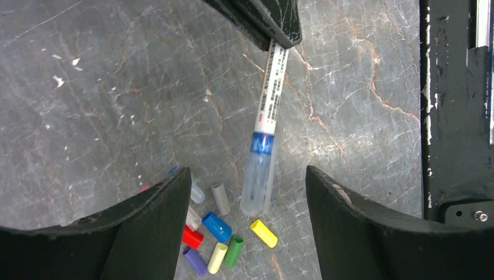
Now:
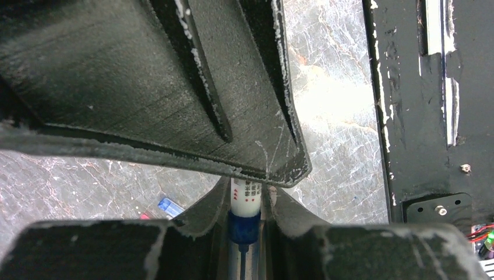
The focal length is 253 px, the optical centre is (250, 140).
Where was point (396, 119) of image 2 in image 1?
[439, 110]
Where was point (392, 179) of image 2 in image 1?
[430, 176]
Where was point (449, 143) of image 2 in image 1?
[491, 142]
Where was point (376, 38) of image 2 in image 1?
[428, 23]
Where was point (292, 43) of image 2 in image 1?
[348, 14]
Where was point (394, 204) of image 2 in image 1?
[430, 206]
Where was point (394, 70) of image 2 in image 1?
[442, 58]
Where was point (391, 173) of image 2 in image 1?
[429, 169]
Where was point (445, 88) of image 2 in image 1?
[490, 83]
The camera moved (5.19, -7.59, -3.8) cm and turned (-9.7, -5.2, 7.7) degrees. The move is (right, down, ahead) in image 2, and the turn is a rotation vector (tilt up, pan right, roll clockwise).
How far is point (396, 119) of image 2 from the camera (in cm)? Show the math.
Match in image 1: (439, 110)
Lens distortion: small
Corrected for the turn = (439, 110) rotated by (9.7, 5.2, -7.7) degrees = (478, 31)
Parallax in y = 31 - 119 = -88 px
Pixels from centre = 31 - 140 = -109 px
Depth = (focal length * move down - pixels from centre * move ahead) / parallax = (253 * (-7.59) - (-109) * (-3.8)) / (-88) = (-1920.27 - 414.2) / (-88) = -2334.47 / (-88) = 26.5 cm
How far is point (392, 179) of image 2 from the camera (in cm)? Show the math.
Match in image 1: (430, 176)
Lens distortion: small
Corrected for the turn = (430, 176) rotated by (9.7, 5.2, -7.7) degrees = (467, 106)
Parallax in x = 467 - 392 = 75 px
Pixels from centre = 467 - 250 = 217 px
Depth = (focal length * move right - pixels from centre * move ahead) / parallax = (253 * 5.19 - 217 * (-3.8)) / 75 = (1313.07 - (-824.6)) / 75 = 2137.67 / 75 = 28.5 cm
